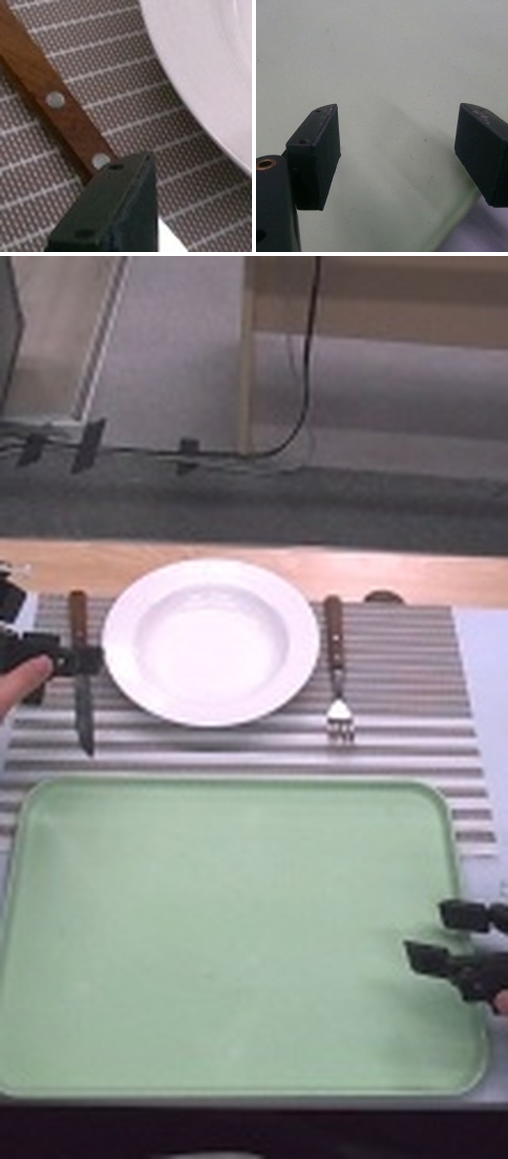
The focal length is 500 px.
How far would I have to move to get from the point at 218,243 to the point at 136,250 in a straight line, in m?
0.091
Give an estimate of the distance between the point at 53,5 and the point at 193,186. Give it in m.
0.093
Where along the depth axis is the point at 218,243, counting from the camera, in m?
0.169
Estimate the distance between the camera and the point at 136,250. Give it in m.
0.085
Please give distance of the point at 39,24 from the point at 163,173. Give it in m.
0.078
Of the point at 193,186 and the point at 39,24, which sits deeper in the scene?
point at 39,24
farther from camera: the point at 53,5 than the point at 163,173? Write 1 for yes and 0 for no.
1
What is the distance between the camera and the point at 209,232, in m?
0.171
